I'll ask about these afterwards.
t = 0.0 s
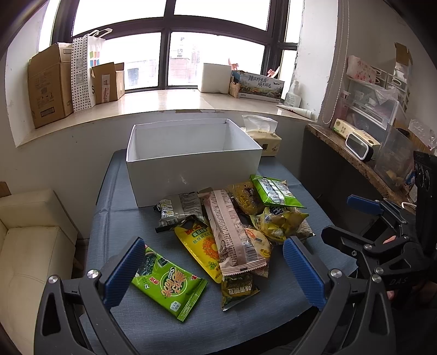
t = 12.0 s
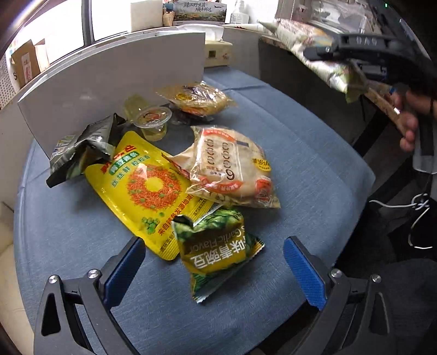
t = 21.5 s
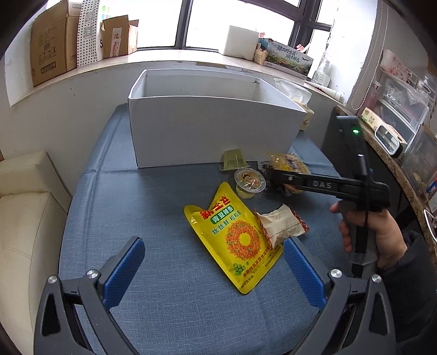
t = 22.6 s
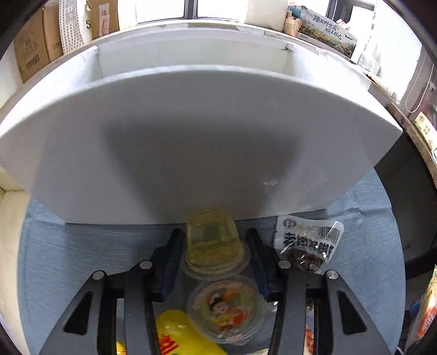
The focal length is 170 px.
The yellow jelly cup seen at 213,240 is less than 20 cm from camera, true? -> yes
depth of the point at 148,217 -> about 11.6 cm
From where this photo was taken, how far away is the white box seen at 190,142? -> about 5.8 cm
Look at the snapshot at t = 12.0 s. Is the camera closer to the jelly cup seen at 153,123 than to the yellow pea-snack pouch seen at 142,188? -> no
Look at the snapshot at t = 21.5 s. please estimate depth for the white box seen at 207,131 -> about 23.3 cm
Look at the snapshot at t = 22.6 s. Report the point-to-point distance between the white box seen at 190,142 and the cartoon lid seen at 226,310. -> about 9.2 cm
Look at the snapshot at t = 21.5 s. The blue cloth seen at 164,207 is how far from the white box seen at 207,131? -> about 12.4 cm
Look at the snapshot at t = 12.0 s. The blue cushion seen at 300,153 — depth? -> about 20.4 cm
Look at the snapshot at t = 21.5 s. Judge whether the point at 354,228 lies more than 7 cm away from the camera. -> yes
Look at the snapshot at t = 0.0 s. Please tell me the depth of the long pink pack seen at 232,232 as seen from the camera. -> about 25.6 cm
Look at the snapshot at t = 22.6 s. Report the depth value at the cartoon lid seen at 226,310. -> about 8.0 cm
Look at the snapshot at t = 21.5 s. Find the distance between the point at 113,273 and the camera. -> about 6.5 cm
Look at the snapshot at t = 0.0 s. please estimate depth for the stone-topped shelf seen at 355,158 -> about 46.9 cm
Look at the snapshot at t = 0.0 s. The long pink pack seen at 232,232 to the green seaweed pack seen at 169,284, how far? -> about 13.0 cm
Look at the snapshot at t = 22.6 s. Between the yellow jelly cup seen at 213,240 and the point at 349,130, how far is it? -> about 9.7 cm
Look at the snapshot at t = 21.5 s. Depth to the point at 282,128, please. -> about 25.9 cm
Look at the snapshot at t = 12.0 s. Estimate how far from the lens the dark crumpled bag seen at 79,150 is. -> about 11.6 cm
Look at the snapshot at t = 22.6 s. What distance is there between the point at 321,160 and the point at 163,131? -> about 7.6 cm
